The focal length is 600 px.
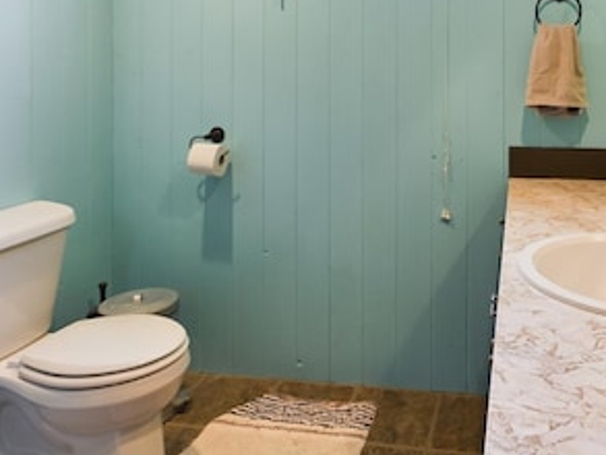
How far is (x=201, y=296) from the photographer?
8.31 ft

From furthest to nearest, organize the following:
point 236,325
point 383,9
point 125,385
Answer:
point 236,325 > point 383,9 > point 125,385

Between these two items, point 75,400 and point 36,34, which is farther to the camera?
point 36,34

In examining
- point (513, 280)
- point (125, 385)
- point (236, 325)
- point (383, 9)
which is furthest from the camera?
point (236, 325)

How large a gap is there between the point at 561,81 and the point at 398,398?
1279mm

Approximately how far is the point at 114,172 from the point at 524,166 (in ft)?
5.23

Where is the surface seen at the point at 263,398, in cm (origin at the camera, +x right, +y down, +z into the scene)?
(-12, 61, 236)

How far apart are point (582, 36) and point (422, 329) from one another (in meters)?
1.21

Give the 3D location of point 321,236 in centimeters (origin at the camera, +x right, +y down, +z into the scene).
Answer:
(9, 3, 234)

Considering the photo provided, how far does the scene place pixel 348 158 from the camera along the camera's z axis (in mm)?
2246

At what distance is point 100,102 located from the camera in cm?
248

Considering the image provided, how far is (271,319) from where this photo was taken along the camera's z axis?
2454mm

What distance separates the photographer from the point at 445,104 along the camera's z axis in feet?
6.86

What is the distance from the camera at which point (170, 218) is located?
99.4 inches

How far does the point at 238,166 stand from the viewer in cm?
240

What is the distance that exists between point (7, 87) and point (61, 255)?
553mm

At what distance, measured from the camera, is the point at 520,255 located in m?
1.17

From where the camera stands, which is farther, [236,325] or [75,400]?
[236,325]

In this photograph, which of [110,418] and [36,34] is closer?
[110,418]

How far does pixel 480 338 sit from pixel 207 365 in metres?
1.08

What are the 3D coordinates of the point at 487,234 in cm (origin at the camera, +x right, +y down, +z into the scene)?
(67, 3, 212)

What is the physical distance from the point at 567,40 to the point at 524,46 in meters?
0.16

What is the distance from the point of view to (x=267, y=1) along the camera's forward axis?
224cm
